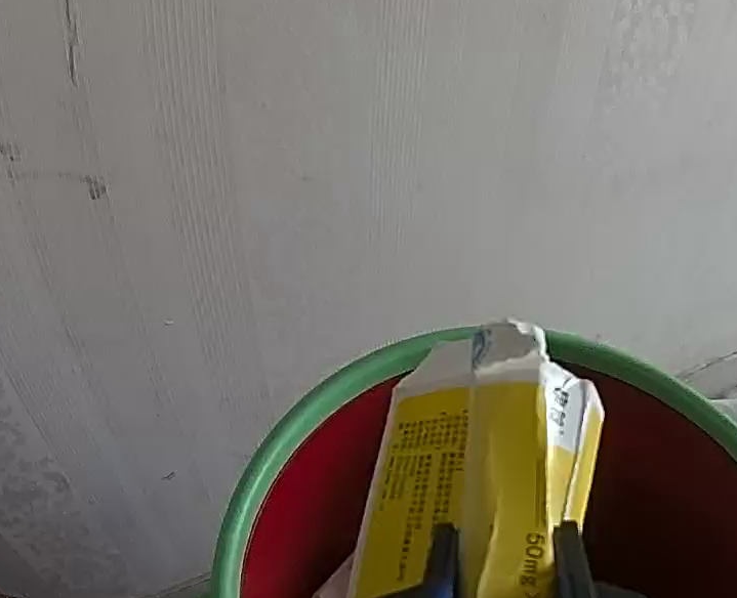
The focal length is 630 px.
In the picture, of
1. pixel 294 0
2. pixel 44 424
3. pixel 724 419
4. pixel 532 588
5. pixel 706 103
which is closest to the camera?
pixel 532 588

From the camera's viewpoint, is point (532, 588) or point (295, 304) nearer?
point (532, 588)

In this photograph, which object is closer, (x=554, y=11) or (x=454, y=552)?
(x=454, y=552)

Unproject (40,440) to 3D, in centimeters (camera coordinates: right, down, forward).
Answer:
(-24.5, 9.1, 41.1)

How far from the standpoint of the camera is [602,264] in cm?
55.6

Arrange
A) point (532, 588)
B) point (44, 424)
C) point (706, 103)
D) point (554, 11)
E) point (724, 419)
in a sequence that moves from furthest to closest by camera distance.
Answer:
point (706, 103), point (44, 424), point (554, 11), point (724, 419), point (532, 588)

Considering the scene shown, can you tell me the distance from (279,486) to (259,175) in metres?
0.189

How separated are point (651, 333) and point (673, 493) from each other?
44.4cm

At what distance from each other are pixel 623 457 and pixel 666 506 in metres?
0.034

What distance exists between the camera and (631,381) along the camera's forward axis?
27.6cm

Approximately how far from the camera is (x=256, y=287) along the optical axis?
41.8 cm

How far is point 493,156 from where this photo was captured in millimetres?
429

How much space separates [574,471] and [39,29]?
0.307 m

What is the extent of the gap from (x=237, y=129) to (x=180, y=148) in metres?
0.033

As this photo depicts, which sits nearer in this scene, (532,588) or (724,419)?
(532,588)

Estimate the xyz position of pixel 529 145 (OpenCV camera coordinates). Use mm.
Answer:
(111, -112, 436)

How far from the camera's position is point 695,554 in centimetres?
26.1

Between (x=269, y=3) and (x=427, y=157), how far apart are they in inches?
6.01

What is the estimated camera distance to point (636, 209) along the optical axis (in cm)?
52.7

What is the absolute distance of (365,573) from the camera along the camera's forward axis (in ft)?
0.385

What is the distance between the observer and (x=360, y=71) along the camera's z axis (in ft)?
1.153

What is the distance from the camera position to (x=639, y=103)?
0.446 m

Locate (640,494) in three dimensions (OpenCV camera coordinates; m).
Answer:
(0.137, 0.099, 0.291)
